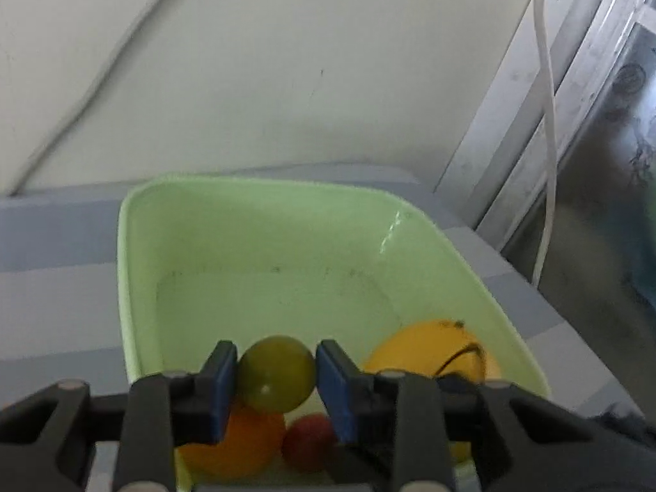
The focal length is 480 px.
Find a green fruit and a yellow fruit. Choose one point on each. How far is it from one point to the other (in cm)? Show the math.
Green fruit: at (277, 372), depth ~ 13.6 cm
Yellow fruit: at (432, 351), depth ~ 17.2 cm
Difference in the image plane ~ 5.8 cm
Depth difference = 17.2 - 13.6 = 3.6 cm
Straight-line distance = sqrt(difference in the image plane**2 + depth difference**2) = sqrt(5.8**2 + 3.6**2) = 6.8 cm
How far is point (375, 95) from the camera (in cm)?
37.1
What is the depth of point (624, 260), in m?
0.387
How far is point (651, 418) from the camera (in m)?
0.363
